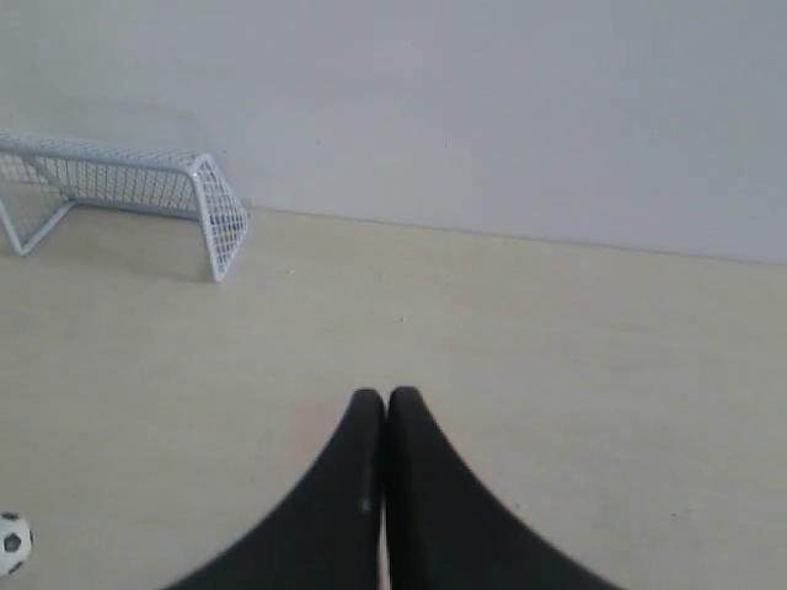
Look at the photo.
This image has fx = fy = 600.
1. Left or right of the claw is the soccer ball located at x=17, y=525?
left
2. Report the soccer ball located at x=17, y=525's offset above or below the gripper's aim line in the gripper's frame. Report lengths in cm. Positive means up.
-20.5
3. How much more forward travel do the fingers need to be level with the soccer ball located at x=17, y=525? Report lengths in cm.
19.6
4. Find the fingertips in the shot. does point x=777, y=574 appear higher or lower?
lower
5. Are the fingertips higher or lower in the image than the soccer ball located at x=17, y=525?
higher
